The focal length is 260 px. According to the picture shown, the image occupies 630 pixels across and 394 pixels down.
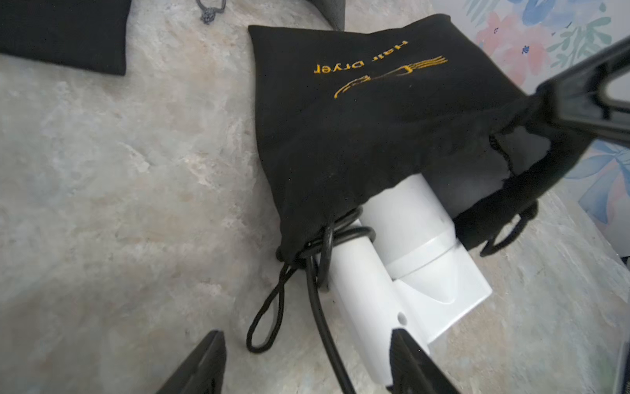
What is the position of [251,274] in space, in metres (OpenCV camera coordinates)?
(-0.042, 0.047, 0.172)

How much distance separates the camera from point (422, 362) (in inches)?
3.01

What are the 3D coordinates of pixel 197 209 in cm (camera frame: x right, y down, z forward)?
(-7.9, 0.8, 17.2)

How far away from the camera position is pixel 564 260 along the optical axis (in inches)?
14.39

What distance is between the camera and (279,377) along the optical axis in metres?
0.156

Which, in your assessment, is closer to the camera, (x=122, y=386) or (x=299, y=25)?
(x=122, y=386)

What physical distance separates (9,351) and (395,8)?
0.569m

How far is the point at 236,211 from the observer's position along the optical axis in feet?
0.604

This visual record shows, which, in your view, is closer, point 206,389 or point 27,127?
point 206,389

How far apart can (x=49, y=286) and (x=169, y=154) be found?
9.1cm

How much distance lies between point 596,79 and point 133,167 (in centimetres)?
23.0

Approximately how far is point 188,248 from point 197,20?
0.201 m

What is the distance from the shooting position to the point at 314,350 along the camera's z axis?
17.1 centimetres

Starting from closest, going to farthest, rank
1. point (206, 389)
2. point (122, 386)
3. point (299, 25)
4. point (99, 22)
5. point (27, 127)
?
1. point (206, 389)
2. point (122, 386)
3. point (27, 127)
4. point (99, 22)
5. point (299, 25)

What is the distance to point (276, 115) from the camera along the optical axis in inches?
8.16

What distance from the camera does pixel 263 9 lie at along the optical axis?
11.30 inches

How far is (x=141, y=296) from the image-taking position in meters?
0.141

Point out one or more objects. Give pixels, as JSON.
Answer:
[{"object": "black cord", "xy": [328, 341]}]
